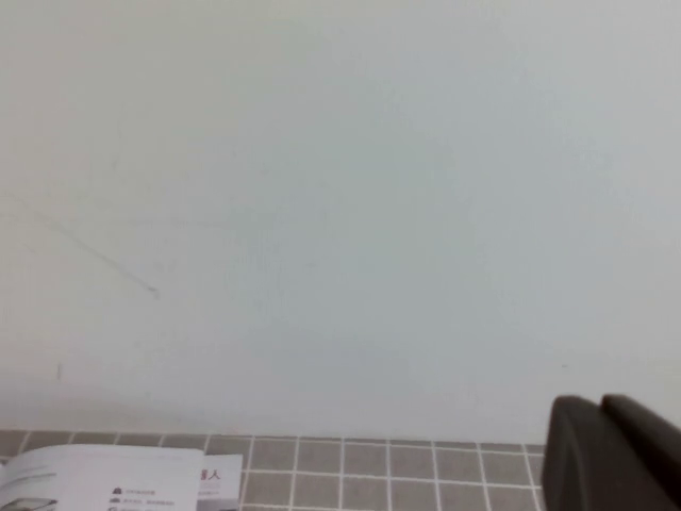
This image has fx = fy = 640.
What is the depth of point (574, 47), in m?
0.44
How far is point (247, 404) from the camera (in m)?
0.66
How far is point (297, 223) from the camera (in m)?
0.52
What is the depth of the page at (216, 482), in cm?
62.4
